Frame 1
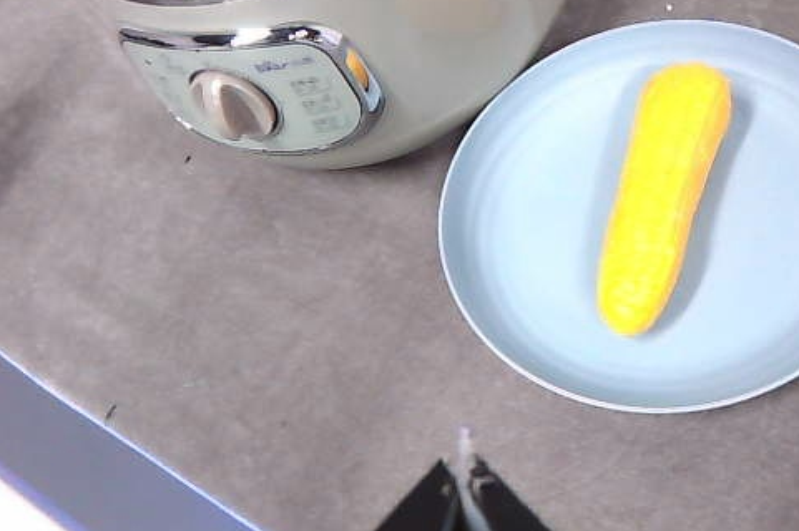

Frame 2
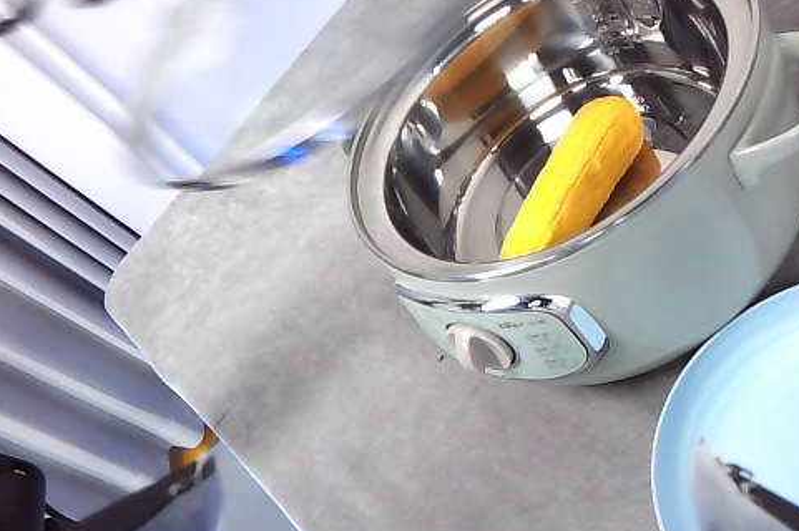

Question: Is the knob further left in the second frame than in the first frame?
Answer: No

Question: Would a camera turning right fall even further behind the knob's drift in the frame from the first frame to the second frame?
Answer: No

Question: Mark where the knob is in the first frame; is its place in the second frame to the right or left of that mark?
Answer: Right

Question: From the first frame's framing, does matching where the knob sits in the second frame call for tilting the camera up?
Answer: Yes

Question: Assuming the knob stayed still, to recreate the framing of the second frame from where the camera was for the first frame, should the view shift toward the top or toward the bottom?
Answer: Toward the top

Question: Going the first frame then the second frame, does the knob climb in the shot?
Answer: No

